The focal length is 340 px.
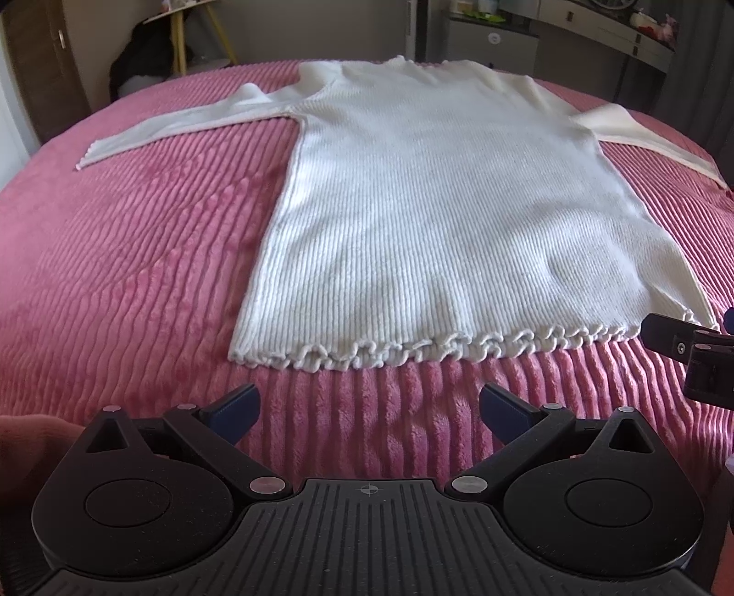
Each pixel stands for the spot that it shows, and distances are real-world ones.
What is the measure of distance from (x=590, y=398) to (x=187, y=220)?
14.95 inches

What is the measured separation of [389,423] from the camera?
19.4 cm

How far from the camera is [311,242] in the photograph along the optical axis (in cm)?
27.1

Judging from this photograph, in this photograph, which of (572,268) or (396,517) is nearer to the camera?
(396,517)

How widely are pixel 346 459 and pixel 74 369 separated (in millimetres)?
234

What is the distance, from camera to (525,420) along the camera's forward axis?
103 mm

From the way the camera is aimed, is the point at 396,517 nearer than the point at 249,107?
Yes

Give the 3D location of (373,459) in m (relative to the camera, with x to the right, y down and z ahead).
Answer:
(0.005, 0.088, 0.181)

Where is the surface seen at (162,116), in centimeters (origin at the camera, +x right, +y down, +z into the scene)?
(-34.4, -31.9, 45.0)

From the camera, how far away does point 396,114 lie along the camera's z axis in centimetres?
39.7

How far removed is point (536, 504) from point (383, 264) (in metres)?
0.22

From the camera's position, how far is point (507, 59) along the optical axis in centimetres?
113.1

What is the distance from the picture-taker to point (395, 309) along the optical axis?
239mm

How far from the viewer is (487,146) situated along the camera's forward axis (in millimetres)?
358

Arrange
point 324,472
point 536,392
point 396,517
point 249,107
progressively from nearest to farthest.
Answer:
point 396,517, point 324,472, point 536,392, point 249,107

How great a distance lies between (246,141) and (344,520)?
0.42m

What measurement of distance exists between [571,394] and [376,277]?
0.550ft

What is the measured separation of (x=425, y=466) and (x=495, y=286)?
0.14 meters

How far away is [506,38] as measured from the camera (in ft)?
3.43

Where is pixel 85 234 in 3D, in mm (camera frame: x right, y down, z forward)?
(-330, -82, 303)

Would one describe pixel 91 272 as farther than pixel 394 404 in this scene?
Yes

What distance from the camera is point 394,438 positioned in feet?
0.62

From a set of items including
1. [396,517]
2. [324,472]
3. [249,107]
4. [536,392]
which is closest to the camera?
[396,517]
